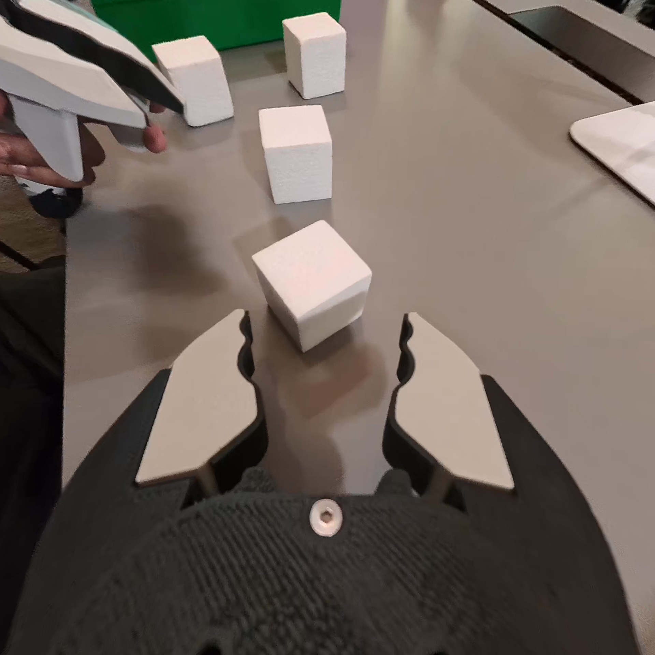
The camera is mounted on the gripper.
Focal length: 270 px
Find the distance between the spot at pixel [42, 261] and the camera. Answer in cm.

Somewhere near 103.2 cm.

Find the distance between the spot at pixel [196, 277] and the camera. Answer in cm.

Somewhere near 20.3 cm.

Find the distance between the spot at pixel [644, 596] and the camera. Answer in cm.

Somewhere near 12.7 cm.

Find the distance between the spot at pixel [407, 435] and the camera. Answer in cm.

Somewhere near 7.0 cm.

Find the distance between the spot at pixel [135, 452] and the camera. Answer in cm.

Somewhere near 6.5 cm.

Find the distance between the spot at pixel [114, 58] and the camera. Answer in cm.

Somewhere near 14.3 cm.

